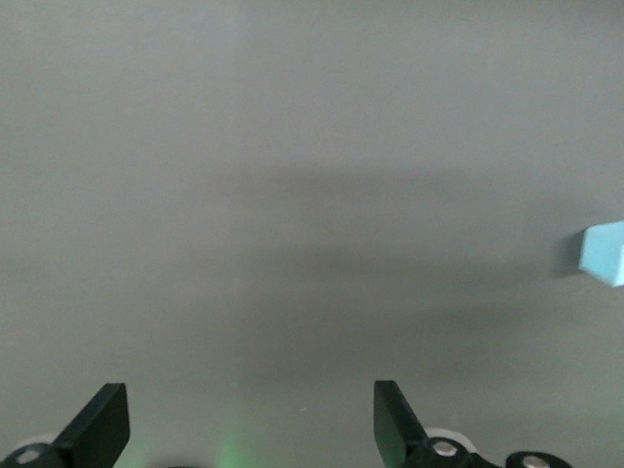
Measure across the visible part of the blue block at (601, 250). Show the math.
Physical size ≈ 7.6 cm
Opposite edges: (601, 224), (601, 280)
Size in pixels = 280 - 224 = 56 px
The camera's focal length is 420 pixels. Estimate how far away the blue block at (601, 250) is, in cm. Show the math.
Depth = focal length * physical size / size in pixels = 420 * 7.6 / 56 = 57.0 cm
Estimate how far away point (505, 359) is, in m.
0.65
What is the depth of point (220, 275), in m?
0.55
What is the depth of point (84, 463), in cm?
11.8
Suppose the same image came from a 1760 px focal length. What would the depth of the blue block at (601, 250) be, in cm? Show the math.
Depth = focal length * physical size / size in pixels = 1760 * 7.6 / 56 = 238.9 cm
